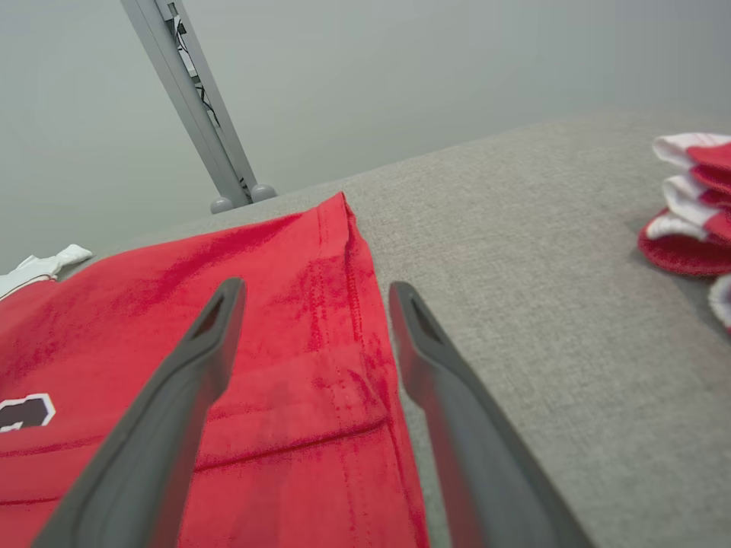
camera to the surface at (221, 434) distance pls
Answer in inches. 5.0 in
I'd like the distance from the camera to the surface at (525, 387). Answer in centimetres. 14.0 cm
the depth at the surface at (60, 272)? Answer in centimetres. 28.6 cm
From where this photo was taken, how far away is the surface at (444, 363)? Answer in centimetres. 8.0 cm
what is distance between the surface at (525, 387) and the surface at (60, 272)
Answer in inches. 13.8 in
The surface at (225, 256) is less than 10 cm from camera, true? no
